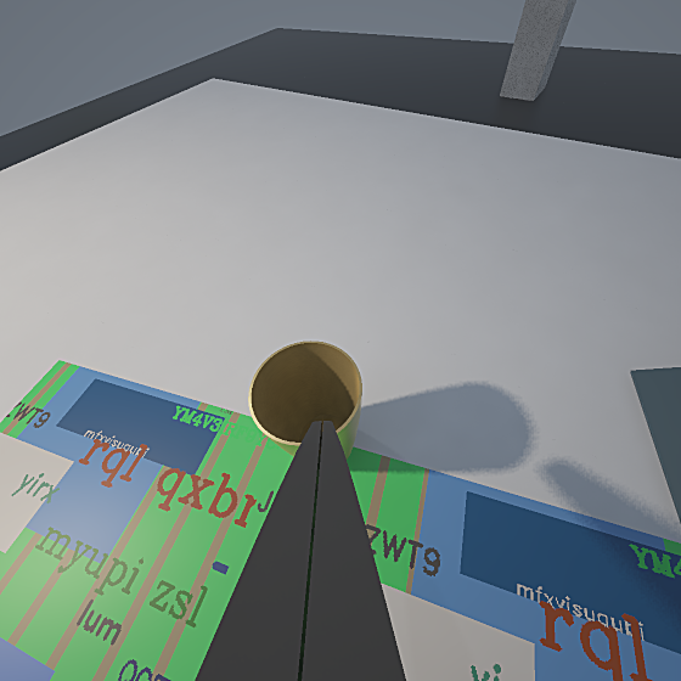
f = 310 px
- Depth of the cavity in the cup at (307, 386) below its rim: 83mm
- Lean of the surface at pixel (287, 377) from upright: 5 degrees
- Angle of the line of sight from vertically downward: 35 degrees
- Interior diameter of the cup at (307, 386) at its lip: 55mm
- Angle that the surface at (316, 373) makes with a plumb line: 5 degrees
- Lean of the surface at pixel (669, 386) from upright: 63 degrees
